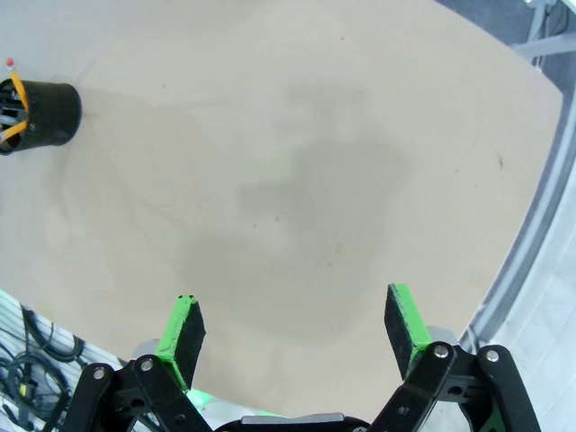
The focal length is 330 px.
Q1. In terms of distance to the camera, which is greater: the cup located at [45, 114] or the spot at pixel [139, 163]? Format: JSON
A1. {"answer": "spot at pixel [139, 163]"}

